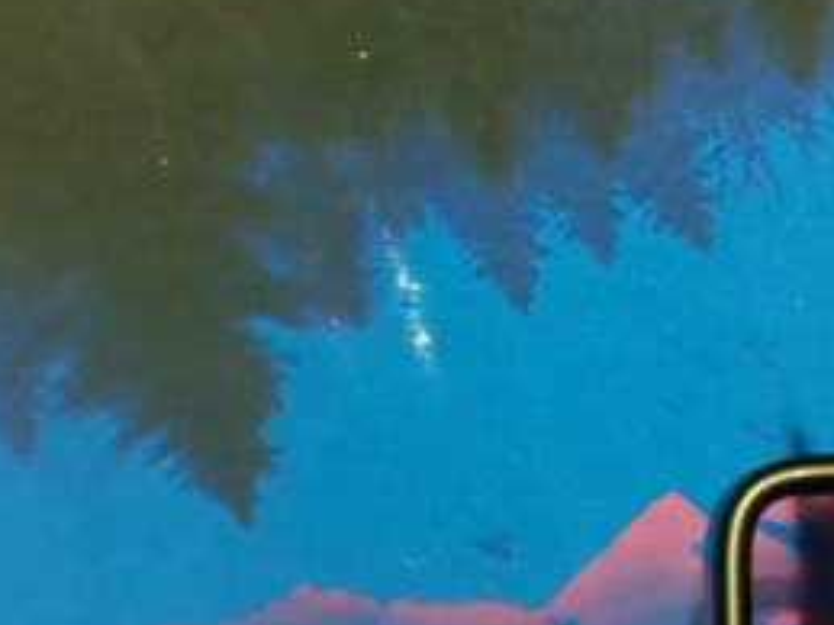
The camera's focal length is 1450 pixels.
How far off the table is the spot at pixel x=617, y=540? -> approximately 0.0 inches
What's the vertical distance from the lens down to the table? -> approximately 14.6 inches
